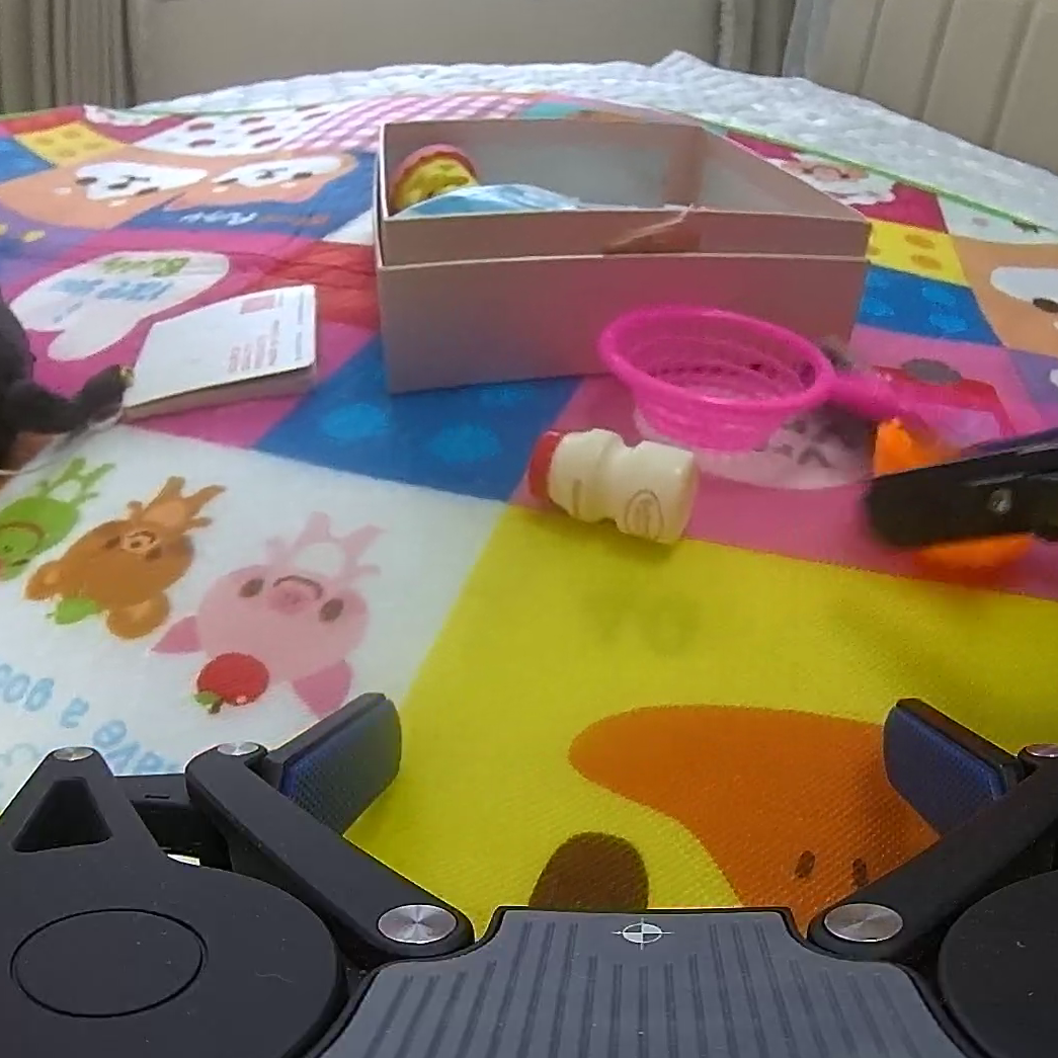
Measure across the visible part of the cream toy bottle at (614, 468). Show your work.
Physical size ≈ 2.2 cm
Edge pixels: (602, 521), (622, 439)
Size in pixels = √((622 - 602)² + (521 - 439)²) = 84 px
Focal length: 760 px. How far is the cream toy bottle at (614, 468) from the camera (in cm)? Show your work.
Depth = focal length · physical size / size in pixels = 760 · 2.2 / 84 = 19.9 cm
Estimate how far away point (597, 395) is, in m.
0.28
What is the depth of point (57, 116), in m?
0.54
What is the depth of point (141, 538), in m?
0.19
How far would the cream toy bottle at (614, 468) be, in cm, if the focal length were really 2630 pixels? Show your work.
Depth = focal length · physical size / size in pixels = 2630 · 2.2 / 84 = 68.9 cm
